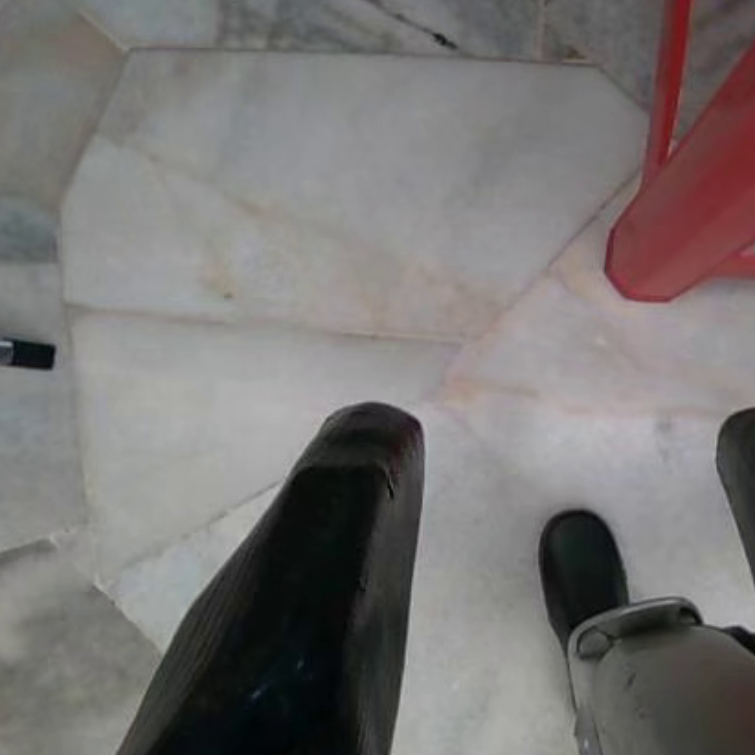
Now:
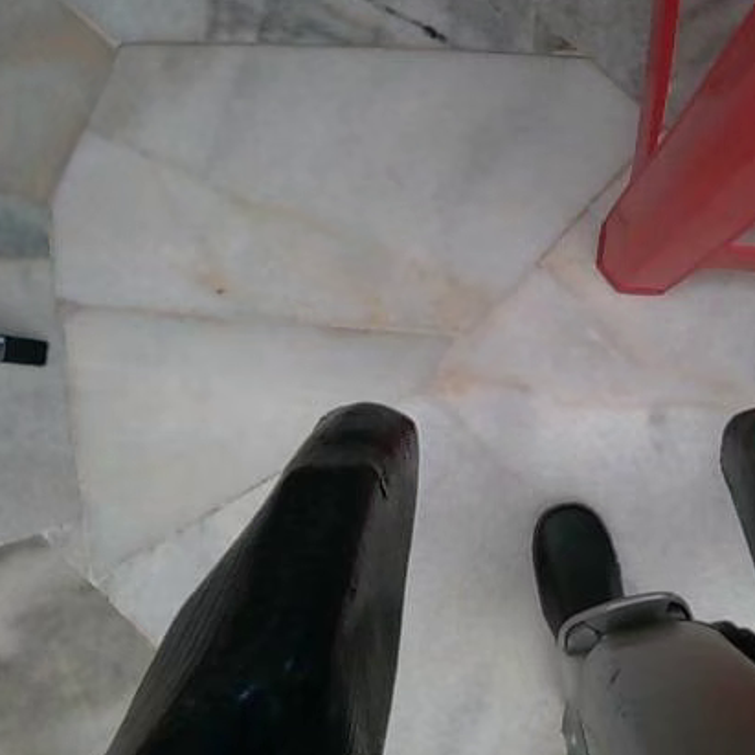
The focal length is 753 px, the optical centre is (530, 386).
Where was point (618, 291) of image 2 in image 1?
[625, 298]
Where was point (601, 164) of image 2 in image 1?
[609, 172]
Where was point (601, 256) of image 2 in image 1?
[609, 263]
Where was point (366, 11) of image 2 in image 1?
[377, 18]
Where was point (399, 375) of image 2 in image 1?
[407, 381]
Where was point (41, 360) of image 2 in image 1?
[48, 364]
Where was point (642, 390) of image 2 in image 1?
[648, 397]
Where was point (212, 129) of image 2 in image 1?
[221, 134]
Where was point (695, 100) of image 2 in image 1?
[709, 112]
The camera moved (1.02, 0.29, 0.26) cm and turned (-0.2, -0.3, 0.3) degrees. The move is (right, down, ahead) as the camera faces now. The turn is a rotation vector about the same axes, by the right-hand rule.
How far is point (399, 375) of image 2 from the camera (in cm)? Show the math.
In image 1: (407, 381)
Lens distortion: small
With the camera's turn undone = (407, 381) rotated by (0.2, 0.3, -0.3) degrees = (411, 379)
Disparity in x = 411 − 399 = 12 px
Pixels from centre = 411 − 530 = -119 px
Depth = (focal length × move right − pixels from centre × move ahead) ÷ disparity = (753 × 1.02 − (-119) × 0.26) ÷ 12 = (768.06 − (-30.94)) ÷ 12 = 799 ÷ 12 = 66.6 cm
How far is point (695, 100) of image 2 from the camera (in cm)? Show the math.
In image 1: (709, 112)
Lens distortion: small
With the camera's turn undone = (709, 112) rotated by (0.2, 0.3, -0.3) degrees = (712, 108)
Disparity in x = 712 − 695 = 17 px
Pixels from centre = 712 − 530 = 182 px
Depth = (focal length × move right − pixels from centre × move ahead) ÷ disparity = (753 × 1.02 − 182 × 0.26) ÷ 17 = (768.06 − 47.32) ÷ 17 = 720.74 ÷ 17 = 42.4 cm
